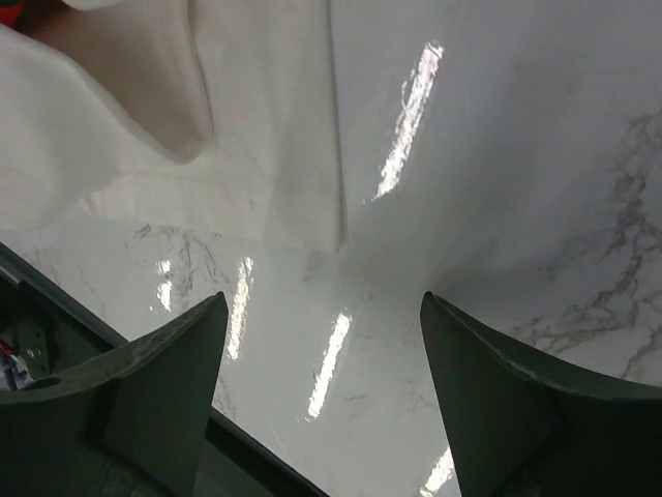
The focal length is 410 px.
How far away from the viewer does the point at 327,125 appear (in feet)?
0.485

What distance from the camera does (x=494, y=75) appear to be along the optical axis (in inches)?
4.55

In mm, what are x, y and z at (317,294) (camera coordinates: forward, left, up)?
(178, 5, -20)

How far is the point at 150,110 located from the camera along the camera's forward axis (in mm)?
188

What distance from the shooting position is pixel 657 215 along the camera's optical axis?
10.8 centimetres

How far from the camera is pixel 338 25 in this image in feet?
0.438

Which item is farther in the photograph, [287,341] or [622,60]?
[287,341]

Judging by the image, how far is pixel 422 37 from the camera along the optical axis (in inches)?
4.80

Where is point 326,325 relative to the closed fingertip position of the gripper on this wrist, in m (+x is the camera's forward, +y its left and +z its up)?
(0.033, -0.001, -0.013)

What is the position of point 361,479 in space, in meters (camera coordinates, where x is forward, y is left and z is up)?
(0.206, -0.017, -0.118)

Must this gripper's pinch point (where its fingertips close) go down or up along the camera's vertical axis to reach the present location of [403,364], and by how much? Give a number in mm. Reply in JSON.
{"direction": "down", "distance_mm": 27}

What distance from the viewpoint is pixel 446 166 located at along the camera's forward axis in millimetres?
131

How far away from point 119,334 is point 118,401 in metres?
0.243

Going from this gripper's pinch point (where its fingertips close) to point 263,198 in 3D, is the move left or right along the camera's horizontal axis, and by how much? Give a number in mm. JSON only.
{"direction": "left", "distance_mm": 27}

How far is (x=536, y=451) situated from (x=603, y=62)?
0.314 ft

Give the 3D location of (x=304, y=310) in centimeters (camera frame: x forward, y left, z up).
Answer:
(18.5, 1.1, -2.8)

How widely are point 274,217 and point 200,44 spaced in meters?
0.077

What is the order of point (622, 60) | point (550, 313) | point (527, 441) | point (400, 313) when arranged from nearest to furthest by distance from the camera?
point (527, 441)
point (622, 60)
point (550, 313)
point (400, 313)

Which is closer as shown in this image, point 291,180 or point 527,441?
point 527,441

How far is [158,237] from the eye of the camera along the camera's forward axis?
223 millimetres

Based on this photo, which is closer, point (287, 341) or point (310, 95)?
point (310, 95)

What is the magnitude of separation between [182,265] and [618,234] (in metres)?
0.195

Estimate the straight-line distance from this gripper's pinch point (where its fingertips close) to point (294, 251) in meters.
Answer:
0.036

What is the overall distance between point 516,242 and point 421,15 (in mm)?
76

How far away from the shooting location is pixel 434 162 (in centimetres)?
13.3

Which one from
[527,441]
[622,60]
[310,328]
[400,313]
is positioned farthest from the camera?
[310,328]

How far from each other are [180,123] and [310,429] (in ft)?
0.544
